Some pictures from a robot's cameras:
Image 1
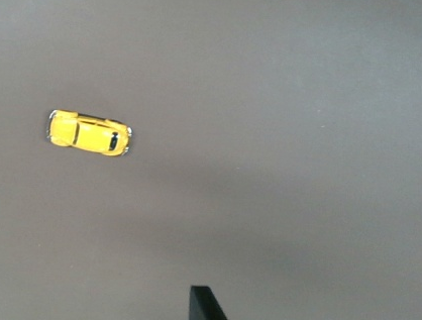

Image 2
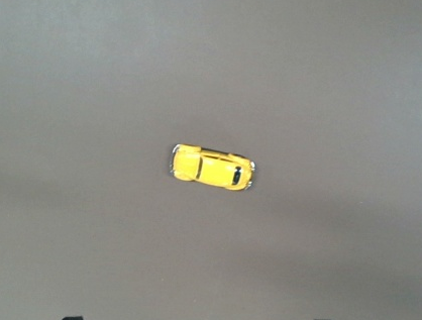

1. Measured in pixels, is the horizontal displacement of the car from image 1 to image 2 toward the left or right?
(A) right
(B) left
A
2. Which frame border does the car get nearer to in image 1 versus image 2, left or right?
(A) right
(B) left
B
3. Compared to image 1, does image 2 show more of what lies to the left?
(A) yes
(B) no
A
